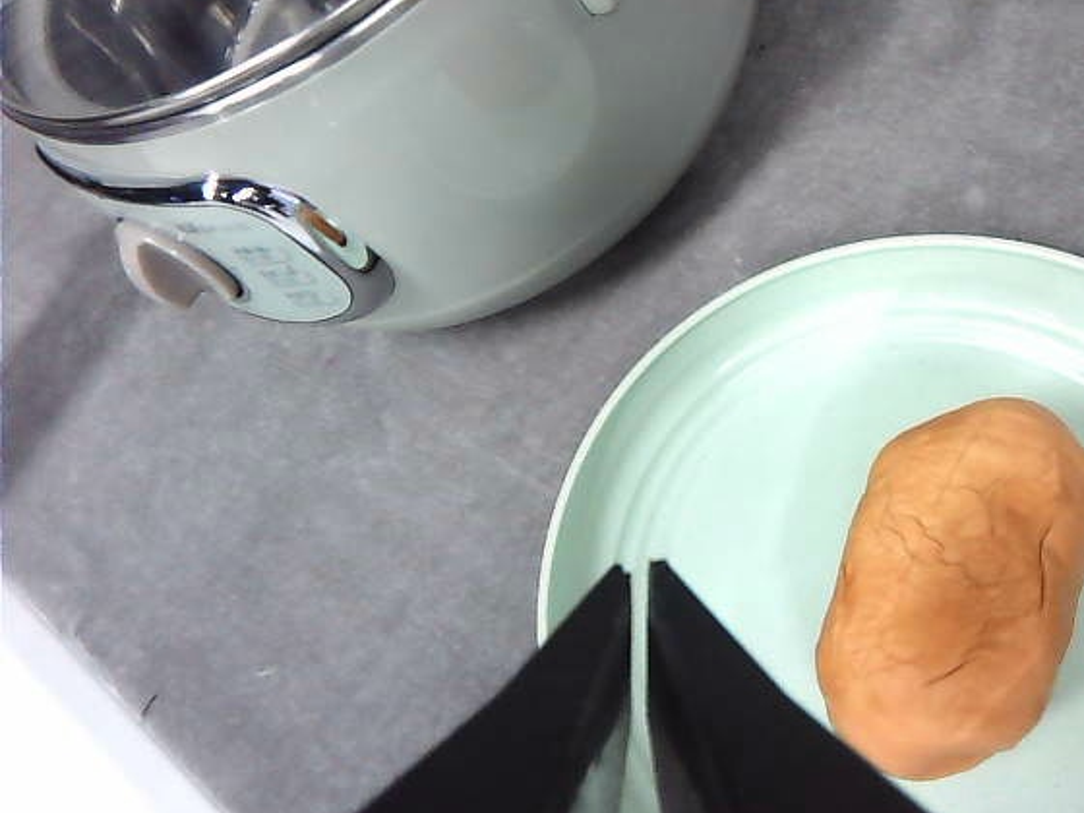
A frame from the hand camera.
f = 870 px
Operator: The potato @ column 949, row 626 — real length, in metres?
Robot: 0.087 metres
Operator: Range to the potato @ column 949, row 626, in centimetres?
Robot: 18.1 centimetres
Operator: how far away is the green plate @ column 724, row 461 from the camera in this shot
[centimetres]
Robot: 27.0 centimetres
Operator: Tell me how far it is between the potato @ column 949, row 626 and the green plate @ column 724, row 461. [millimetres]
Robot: 100 millimetres
